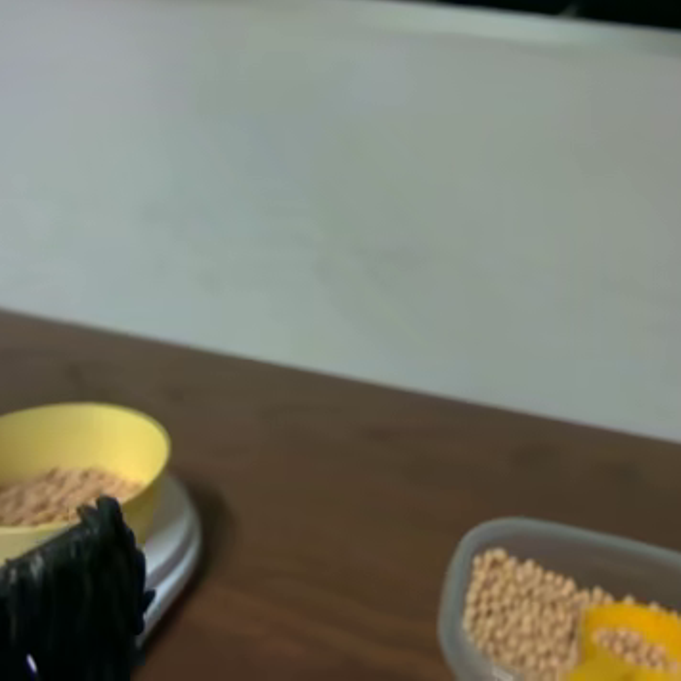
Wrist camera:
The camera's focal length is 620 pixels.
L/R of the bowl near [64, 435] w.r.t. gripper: left
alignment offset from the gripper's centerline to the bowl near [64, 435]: left: 0.23 m and down: 0.14 m
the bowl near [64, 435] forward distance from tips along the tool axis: 0.25 m
